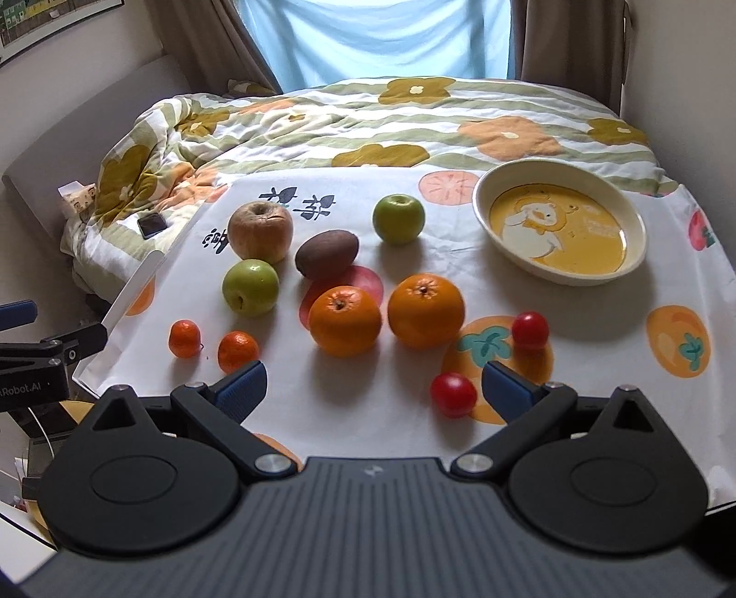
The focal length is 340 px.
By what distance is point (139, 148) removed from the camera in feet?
2.89

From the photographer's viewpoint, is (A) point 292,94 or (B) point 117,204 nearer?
(B) point 117,204

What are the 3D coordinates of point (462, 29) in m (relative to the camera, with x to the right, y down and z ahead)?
(0.424, -1.185, 1.230)

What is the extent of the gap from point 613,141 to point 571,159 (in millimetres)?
218

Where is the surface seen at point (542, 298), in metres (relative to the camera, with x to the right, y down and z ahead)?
(0.157, 0.014, 0.289)

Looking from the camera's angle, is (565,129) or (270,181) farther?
(565,129)

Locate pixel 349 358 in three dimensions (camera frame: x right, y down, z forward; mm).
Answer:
(-19, 62, 282)

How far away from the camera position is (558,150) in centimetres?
78.2

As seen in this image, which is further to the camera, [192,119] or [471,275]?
[192,119]

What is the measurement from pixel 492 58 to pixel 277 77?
1.12 meters

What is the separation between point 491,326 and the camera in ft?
0.92

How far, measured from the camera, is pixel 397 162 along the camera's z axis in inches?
31.99

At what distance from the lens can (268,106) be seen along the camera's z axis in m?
1.15

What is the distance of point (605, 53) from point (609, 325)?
1478 millimetres

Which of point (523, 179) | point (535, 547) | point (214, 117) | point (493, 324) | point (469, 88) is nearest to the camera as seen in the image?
point (535, 547)

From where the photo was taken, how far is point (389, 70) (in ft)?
4.77

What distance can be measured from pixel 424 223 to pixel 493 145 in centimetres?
62.2

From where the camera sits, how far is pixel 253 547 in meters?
0.04

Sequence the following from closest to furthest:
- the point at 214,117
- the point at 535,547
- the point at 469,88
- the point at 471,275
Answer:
the point at 535,547, the point at 471,275, the point at 469,88, the point at 214,117

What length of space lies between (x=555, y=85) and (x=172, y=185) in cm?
159.2

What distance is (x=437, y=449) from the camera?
0.723 feet

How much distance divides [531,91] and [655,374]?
117.2cm

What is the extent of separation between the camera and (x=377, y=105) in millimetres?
1110
